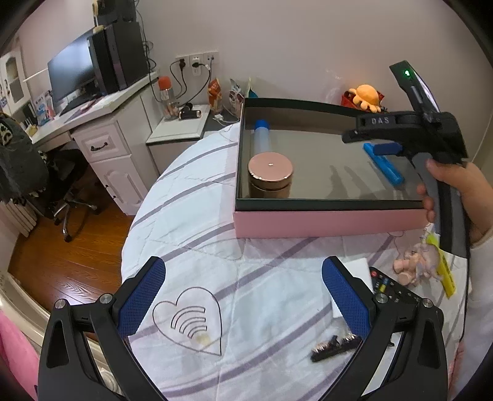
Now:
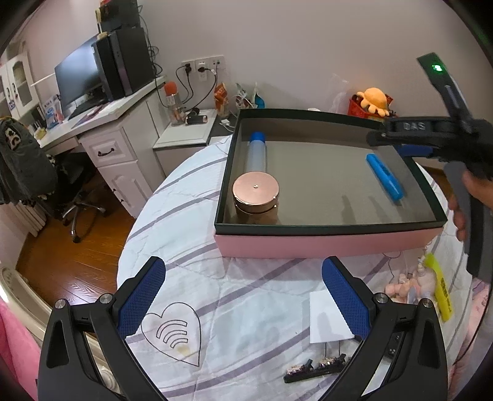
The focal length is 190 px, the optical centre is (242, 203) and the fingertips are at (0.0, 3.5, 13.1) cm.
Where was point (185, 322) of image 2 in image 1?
[203, 308]
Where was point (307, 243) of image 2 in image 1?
[321, 219]
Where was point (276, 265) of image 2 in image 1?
[292, 244]
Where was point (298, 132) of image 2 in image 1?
[298, 122]
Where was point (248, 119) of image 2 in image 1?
[252, 108]
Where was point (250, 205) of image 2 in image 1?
[268, 181]
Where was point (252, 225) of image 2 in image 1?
[272, 199]
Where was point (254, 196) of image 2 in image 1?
[270, 173]
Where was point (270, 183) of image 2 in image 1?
[283, 162]
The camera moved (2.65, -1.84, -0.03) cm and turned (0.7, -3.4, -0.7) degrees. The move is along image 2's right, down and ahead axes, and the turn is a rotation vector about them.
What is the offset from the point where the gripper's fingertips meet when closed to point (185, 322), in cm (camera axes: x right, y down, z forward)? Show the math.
Same point in image 1: (203, 308)
Lens distortion: too large to triangulate
Estimated depth ≈ 14.8 cm
Right of the camera ≈ -5.3 cm
Down from the camera ≈ 11.2 cm
From the fingertips = (right, down, depth) − fingertips = (-5.3, 11.2, 14.8) − (0.0, 3.5, 13.1) = (-5.3, 7.7, 1.7) cm
Would closing now pinch that exact spot? no
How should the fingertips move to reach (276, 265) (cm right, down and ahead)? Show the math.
Same point in image 1: (292, 244)
Lens distortion: small
Without the rotation = (292, 244) rotated by (-0.7, 3.4, 0.7) degrees = (304, 248)
Disparity in x = 304 − 276 = 28 px
Pixels from centre = 304 − 242 = 62 px
Depth = (focal length × move right − pixels from centre × move ahead) / disparity = (190 × 2.65 − 62 × (-0.03)) / 28 = (503.5 − (-1.86)) / 28 = 505.36 / 28 = 18.0 cm
Right of the camera ≈ 3.5 cm
Down from the camera ≈ 6.3 cm
From the fingertips = (right, down, depth) − fingertips = (3.5, 6.3, 18.0) − (0.0, 3.5, 13.1) = (3.5, 2.8, 4.9) cm
Would closing now pinch that exact spot? no
